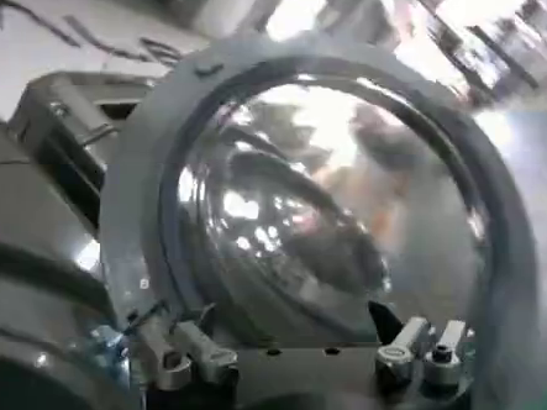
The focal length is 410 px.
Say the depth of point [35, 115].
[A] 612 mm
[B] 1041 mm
A
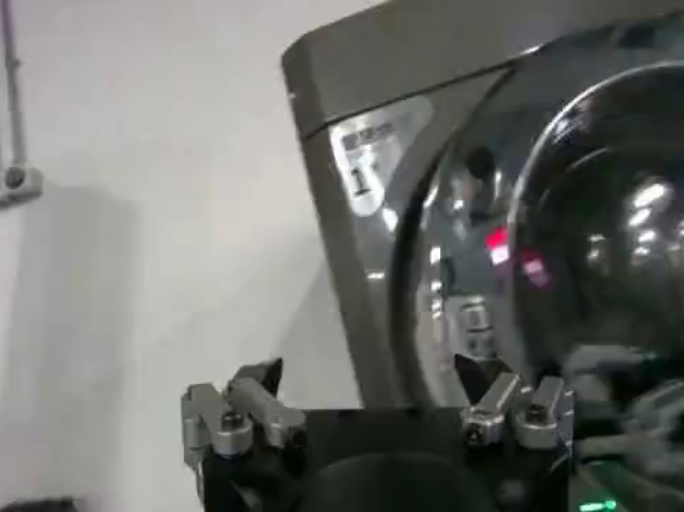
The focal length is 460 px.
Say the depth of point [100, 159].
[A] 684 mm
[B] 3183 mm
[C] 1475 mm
C
